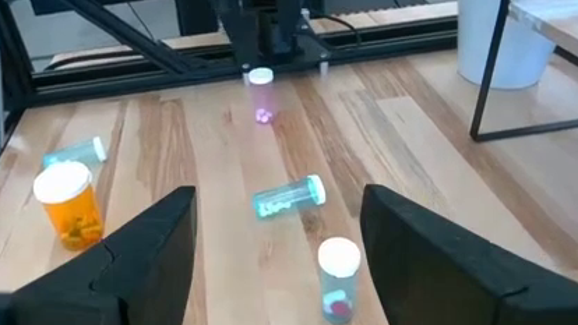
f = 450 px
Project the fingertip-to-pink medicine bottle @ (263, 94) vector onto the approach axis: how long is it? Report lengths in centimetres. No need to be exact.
40 centimeters
